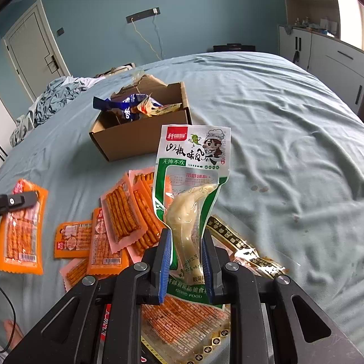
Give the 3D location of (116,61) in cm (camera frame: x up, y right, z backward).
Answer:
(134.8, -73.3, -147.1)

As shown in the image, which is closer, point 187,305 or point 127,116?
point 187,305

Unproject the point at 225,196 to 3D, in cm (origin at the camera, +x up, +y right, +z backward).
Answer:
(-1.9, 6.1, -23.5)

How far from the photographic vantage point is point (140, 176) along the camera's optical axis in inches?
10.96

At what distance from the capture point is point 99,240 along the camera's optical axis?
21.3 cm

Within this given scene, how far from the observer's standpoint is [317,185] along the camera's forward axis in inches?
8.14

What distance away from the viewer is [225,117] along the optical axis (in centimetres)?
34.1

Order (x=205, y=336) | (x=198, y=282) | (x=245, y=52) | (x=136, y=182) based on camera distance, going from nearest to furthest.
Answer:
(x=198, y=282)
(x=205, y=336)
(x=136, y=182)
(x=245, y=52)

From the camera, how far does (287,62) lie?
0.578 m

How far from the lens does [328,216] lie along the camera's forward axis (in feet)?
0.575

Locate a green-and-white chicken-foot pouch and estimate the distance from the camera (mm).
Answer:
(192, 179), 131 mm

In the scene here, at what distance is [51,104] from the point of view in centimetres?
71.0

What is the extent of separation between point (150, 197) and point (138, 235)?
54 mm

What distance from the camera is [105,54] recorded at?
1.387 metres

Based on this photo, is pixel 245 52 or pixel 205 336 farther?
pixel 245 52

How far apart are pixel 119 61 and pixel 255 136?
6.284 ft

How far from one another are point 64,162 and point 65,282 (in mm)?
301

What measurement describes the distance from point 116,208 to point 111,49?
6.492ft
